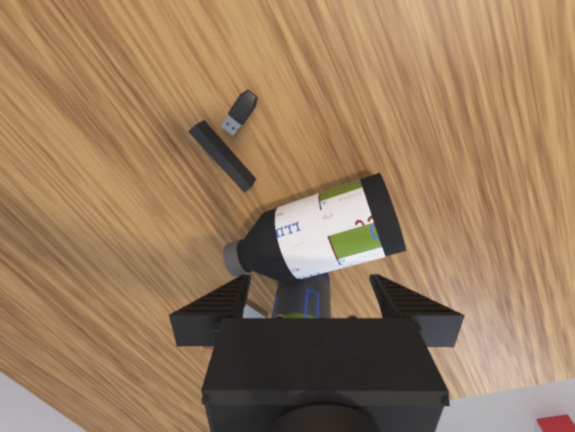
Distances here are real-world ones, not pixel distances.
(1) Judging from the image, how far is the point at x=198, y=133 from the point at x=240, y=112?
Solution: 3.5 centimeters
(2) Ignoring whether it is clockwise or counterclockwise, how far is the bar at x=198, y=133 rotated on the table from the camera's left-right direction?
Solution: 51°
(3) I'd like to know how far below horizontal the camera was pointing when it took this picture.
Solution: 61°
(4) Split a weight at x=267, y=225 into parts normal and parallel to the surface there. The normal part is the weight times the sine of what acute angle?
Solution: 25°
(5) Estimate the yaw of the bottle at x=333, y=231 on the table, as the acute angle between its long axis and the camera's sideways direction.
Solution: 23°
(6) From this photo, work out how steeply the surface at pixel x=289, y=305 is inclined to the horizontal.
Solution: 90°
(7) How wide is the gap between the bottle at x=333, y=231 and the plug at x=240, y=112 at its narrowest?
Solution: 6.5 centimeters
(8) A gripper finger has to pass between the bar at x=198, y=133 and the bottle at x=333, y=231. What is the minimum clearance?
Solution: 2.2 centimeters
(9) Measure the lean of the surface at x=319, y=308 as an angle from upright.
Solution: 0°
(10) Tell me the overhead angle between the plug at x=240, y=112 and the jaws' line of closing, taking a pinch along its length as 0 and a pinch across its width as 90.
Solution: 51°
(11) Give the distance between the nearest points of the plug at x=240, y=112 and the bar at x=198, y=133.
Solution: 0.9 centimeters
